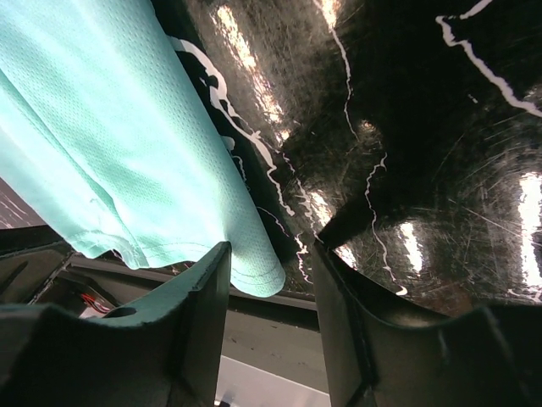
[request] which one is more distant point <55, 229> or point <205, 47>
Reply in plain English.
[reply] Point <55, 229> is further.
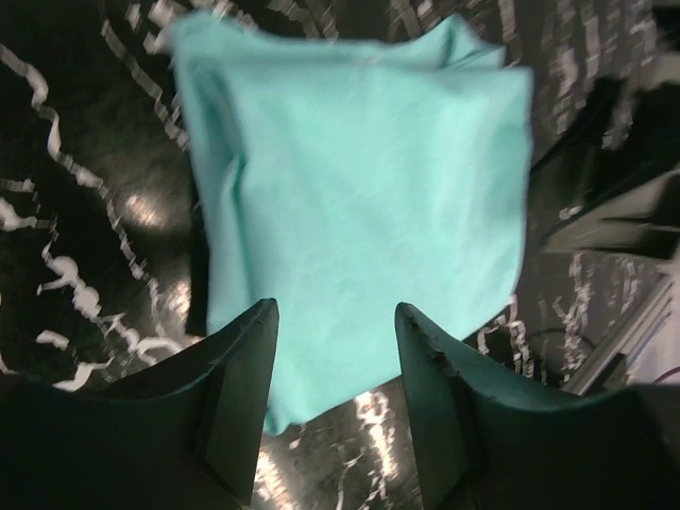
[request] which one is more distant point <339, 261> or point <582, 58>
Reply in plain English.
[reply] Point <582, 58> is further.
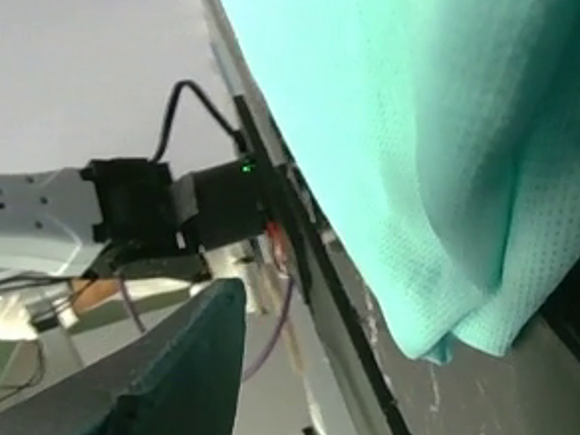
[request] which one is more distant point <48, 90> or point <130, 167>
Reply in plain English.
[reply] Point <48, 90> is further.
